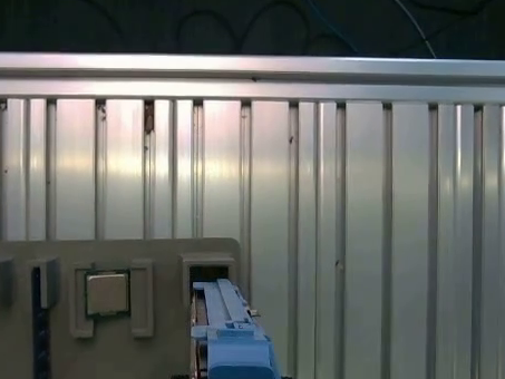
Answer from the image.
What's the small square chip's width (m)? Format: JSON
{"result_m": 0.033}

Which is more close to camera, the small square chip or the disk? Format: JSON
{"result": "disk"}

